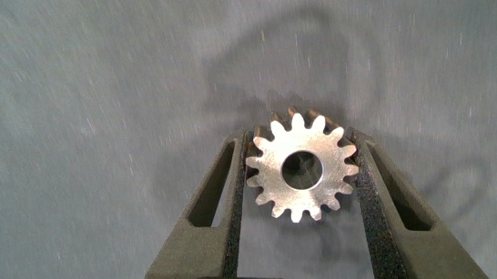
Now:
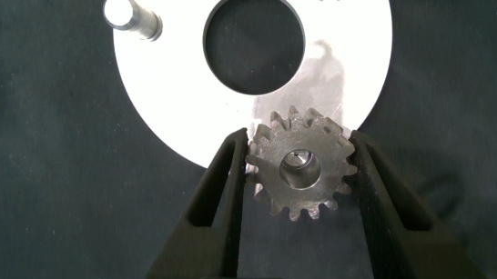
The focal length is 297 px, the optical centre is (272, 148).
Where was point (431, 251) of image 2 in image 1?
on the gripper
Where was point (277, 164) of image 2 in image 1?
moved
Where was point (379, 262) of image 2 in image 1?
on the gripper
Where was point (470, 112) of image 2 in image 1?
out of view
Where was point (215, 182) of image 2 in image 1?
on the gripper
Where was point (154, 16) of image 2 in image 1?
out of view
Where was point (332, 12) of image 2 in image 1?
out of view
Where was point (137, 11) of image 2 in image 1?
out of view
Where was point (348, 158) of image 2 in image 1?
on the gripper
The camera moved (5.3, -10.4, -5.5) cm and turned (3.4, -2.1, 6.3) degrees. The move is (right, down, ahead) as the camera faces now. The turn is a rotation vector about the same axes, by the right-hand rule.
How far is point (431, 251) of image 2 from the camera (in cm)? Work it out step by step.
In image 1: it moves with the camera, so can't triangulate
Depth ≈ 7.1 cm
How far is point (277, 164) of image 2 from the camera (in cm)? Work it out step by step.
In image 1: it moved, so can't triangulate
Depth ≈ 10.6 cm
